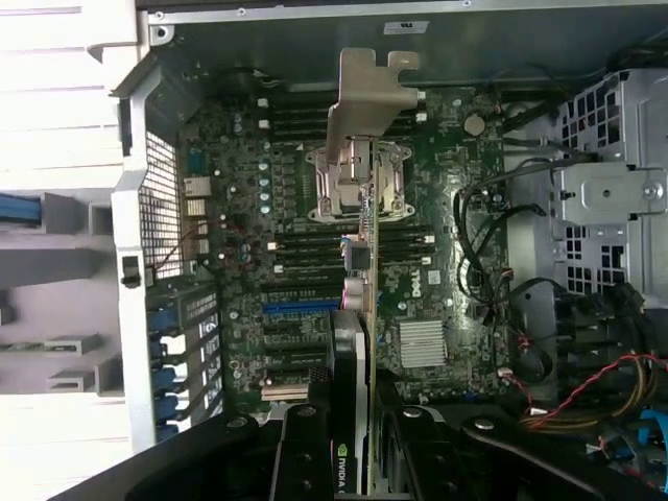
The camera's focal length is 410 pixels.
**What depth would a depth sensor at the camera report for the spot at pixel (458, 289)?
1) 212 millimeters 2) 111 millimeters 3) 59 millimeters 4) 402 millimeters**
4) 402 millimeters

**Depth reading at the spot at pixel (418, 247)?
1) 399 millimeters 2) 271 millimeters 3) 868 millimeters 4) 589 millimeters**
1) 399 millimeters

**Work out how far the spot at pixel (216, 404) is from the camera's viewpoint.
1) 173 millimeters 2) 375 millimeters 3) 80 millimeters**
2) 375 millimeters

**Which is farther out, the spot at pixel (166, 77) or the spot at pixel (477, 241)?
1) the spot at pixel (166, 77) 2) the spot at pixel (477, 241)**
2) the spot at pixel (477, 241)

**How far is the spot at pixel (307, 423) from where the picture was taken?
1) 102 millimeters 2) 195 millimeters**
1) 102 millimeters

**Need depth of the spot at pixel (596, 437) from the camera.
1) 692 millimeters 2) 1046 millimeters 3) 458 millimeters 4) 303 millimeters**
4) 303 millimeters

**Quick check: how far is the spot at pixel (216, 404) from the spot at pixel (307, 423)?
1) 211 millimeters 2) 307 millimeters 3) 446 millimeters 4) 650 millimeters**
2) 307 millimeters

